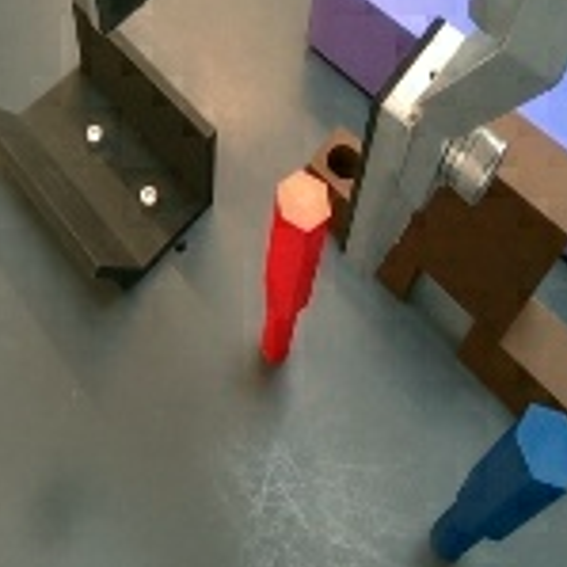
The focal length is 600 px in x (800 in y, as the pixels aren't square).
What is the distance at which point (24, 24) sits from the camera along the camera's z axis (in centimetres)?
39.1

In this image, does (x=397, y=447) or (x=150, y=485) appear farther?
(x=397, y=447)

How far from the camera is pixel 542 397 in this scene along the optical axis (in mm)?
302

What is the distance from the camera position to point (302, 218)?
0.233 meters

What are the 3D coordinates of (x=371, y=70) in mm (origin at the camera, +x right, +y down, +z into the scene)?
(55, -102, 383)

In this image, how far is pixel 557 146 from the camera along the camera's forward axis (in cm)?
26.2

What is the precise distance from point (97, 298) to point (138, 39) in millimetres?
155

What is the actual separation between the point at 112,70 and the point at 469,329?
228 mm

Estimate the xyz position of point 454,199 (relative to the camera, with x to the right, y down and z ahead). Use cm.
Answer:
(7.5, -2.8, 27.5)

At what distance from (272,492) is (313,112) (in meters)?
0.188

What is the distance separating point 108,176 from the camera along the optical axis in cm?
34.3

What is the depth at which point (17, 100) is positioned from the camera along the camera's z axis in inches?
14.32

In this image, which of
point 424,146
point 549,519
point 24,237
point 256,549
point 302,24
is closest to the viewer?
point 424,146

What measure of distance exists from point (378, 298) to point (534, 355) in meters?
0.079

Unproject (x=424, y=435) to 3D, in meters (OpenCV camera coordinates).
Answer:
(0.069, 0.057, 0.313)

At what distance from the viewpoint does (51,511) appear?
0.896ft

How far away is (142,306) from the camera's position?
320mm

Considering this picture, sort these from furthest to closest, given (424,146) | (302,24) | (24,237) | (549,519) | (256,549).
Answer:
(302,24) > (24,237) > (549,519) > (256,549) > (424,146)

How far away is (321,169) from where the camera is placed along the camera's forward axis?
332mm

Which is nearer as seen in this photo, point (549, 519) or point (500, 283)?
point (500, 283)

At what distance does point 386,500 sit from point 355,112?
0.187 meters

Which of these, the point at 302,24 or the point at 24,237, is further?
the point at 302,24

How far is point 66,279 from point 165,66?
0.446 ft
